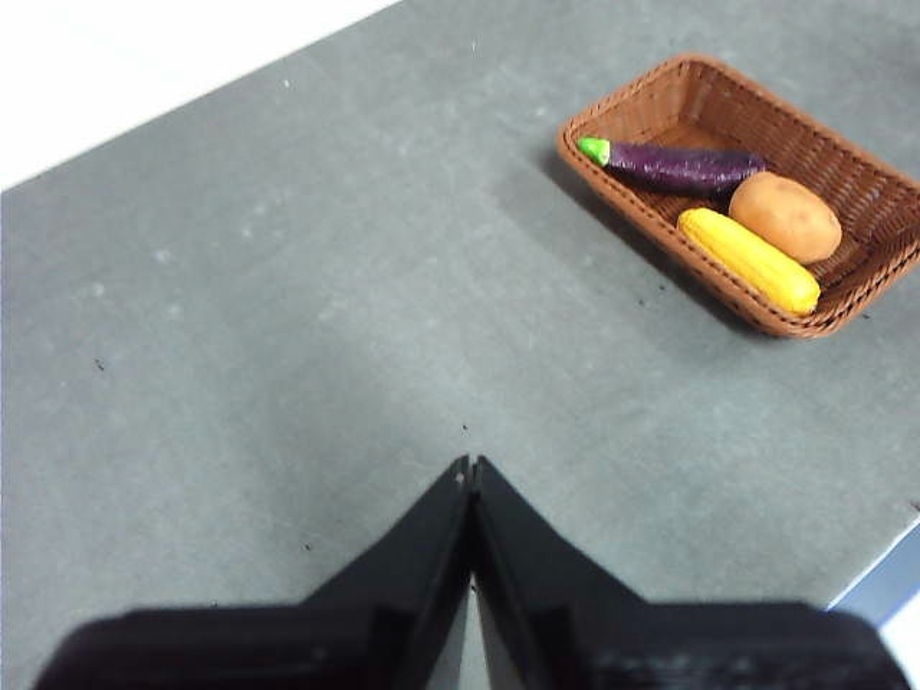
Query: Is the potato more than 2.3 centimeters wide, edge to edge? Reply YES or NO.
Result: YES
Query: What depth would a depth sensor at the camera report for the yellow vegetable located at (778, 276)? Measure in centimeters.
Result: 50
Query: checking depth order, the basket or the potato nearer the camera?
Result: potato
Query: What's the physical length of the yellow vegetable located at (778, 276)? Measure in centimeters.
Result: 13
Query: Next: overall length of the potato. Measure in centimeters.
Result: 9
